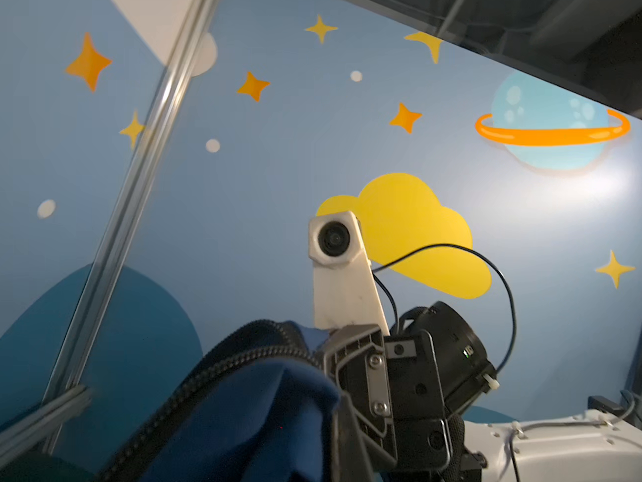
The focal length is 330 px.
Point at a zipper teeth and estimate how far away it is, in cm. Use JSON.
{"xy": [123, 456], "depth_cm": 7.0}
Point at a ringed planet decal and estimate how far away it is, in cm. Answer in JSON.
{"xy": [579, 136], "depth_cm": 65.5}
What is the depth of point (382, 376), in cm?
16.6
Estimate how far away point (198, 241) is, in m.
0.64
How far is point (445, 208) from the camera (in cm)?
64.9
